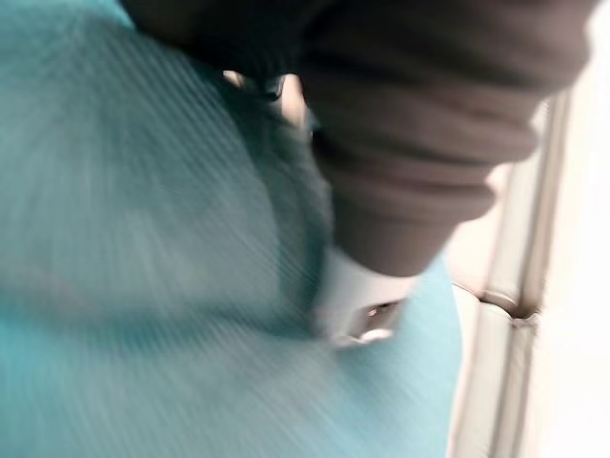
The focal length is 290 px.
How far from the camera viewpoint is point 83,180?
0.096 metres

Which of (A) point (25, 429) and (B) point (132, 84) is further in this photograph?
(B) point (132, 84)

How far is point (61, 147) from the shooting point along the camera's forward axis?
93mm

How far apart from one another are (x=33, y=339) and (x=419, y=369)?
13.7 cm

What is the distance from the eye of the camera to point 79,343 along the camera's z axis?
95 mm

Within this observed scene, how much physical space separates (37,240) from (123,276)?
0.026 metres

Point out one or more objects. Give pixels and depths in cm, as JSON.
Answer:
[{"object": "teal fabric", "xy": [143, 239], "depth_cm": 10.5}]

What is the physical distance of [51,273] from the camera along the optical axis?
94 mm

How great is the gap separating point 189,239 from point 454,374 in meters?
0.135

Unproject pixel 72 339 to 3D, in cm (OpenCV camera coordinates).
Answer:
(-7.8, 3.3, 9.4)

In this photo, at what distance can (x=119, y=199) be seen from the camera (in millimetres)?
102

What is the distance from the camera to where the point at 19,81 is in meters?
0.089

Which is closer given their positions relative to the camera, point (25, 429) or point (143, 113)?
point (25, 429)

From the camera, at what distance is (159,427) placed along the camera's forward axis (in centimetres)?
9.6

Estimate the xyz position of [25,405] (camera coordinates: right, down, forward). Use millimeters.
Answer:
(-81, 47, 80)

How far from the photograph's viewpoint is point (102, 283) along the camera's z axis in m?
0.099

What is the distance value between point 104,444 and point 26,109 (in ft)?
0.345
